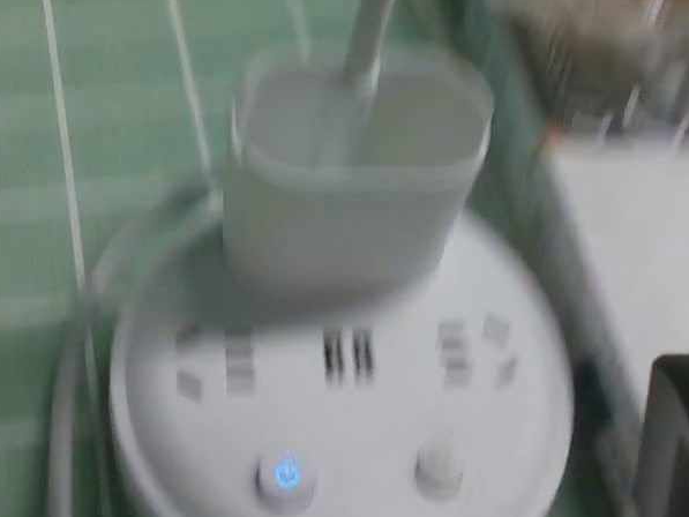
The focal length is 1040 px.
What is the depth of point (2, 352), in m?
0.340
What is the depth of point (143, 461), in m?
0.297
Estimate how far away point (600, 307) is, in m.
0.338
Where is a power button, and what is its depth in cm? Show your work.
Pixel: (285, 473)
Edges: (286, 451), (286, 512)
Apparent size = 512 − 451 = 61 px
Physical size ≈ 1.7 cm
Distance from the camera = focal length × physical size ÷ apparent size = 1040 × 1.7 ÷ 61 = 29.0 cm
